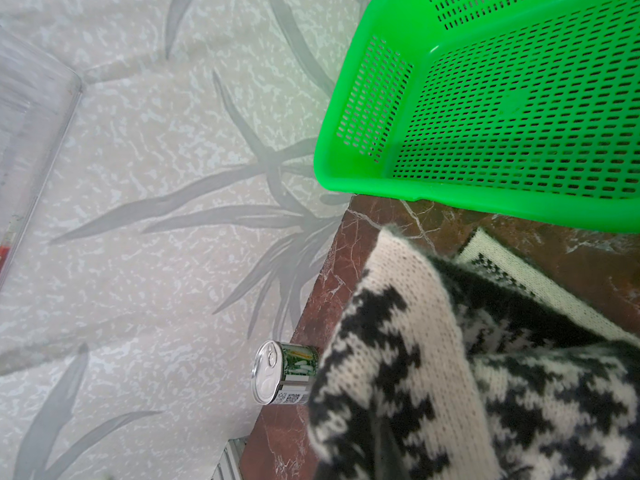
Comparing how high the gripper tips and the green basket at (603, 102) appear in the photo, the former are lower.
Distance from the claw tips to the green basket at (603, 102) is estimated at 12 inches.
